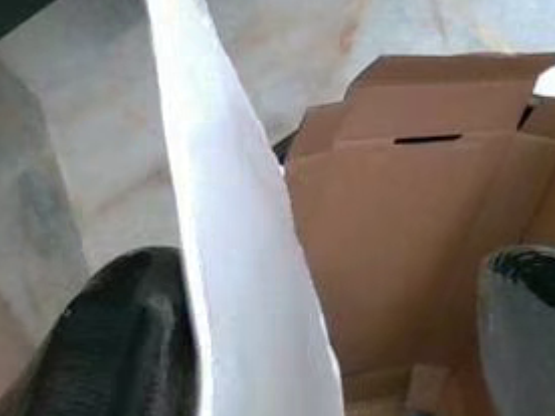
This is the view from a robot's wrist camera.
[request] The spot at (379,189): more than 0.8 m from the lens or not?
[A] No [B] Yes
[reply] [A]
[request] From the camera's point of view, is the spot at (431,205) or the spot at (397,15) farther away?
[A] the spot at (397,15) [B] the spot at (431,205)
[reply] [A]
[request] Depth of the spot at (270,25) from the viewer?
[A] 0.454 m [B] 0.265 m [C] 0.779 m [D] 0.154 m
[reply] [C]
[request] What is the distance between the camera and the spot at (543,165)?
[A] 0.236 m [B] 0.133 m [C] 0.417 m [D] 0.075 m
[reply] [C]
